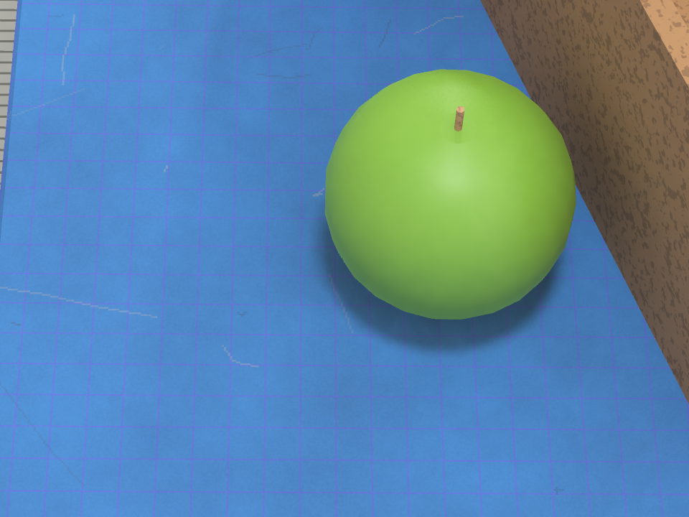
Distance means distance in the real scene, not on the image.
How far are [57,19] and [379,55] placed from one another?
4.74 inches

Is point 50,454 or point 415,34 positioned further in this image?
point 415,34

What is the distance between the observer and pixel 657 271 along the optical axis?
2.334ft

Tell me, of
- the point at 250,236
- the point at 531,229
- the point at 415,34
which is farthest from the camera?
the point at 415,34

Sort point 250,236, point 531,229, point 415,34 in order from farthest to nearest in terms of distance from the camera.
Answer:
point 415,34
point 250,236
point 531,229

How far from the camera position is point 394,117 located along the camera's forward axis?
689 mm

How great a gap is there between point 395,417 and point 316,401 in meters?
0.03

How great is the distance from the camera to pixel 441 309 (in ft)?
2.29

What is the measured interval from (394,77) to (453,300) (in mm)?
126

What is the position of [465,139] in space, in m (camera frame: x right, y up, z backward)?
(0.038, 0.038, -0.680)

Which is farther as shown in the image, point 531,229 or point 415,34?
point 415,34

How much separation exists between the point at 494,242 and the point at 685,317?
0.234 feet

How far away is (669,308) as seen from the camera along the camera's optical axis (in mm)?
711

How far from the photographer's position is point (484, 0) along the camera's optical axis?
80.3 centimetres

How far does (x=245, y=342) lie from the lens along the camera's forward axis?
0.73 metres

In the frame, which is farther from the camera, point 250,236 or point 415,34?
point 415,34

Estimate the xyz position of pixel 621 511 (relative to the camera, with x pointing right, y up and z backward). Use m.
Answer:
(0.090, -0.082, -0.698)

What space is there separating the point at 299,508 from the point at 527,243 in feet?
0.37

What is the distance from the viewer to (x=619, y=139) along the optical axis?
70.9 cm

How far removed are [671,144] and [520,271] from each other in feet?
0.21

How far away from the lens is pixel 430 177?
676 millimetres

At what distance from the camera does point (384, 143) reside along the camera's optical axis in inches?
26.96

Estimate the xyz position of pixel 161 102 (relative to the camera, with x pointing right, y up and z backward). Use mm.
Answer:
(-67, 57, -779)
